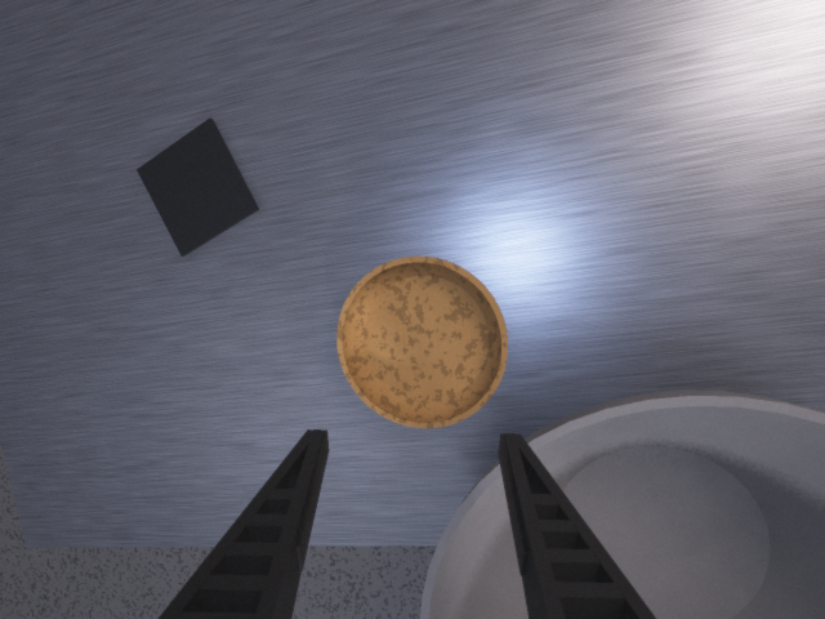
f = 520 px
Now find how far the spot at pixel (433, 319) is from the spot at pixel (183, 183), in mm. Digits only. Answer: 132
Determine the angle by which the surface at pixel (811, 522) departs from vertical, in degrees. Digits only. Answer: 39
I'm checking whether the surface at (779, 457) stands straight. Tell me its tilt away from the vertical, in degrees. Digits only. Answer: 37
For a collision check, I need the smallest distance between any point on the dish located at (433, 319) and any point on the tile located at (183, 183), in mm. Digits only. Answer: 60
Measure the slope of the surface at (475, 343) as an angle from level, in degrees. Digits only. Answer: 0
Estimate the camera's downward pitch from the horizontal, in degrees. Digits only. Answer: 74
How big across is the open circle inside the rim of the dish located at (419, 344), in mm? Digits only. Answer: 66
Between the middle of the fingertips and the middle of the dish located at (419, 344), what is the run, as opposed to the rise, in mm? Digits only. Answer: 19
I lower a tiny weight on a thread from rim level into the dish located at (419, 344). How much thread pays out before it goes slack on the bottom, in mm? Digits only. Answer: 11
